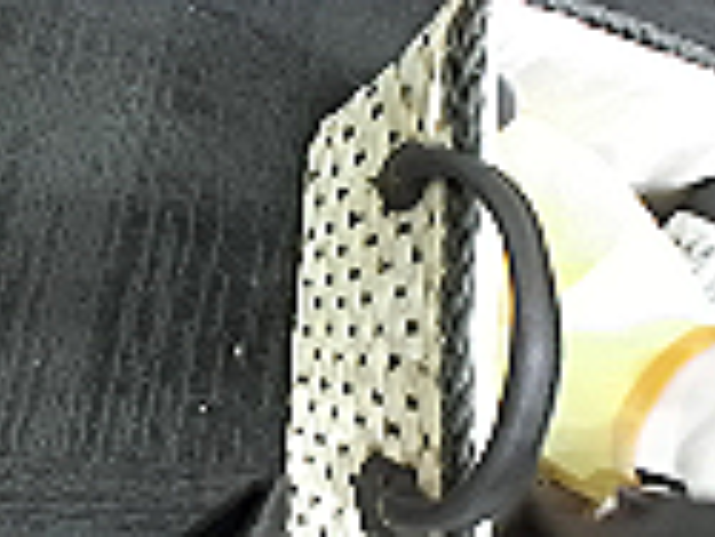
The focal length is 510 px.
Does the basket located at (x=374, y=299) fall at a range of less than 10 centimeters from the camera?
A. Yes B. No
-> B
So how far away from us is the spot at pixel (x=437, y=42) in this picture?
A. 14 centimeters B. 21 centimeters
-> B
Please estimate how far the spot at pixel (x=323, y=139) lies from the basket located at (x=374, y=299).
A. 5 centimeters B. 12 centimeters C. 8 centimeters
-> B
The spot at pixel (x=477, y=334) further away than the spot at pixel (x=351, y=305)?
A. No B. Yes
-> A
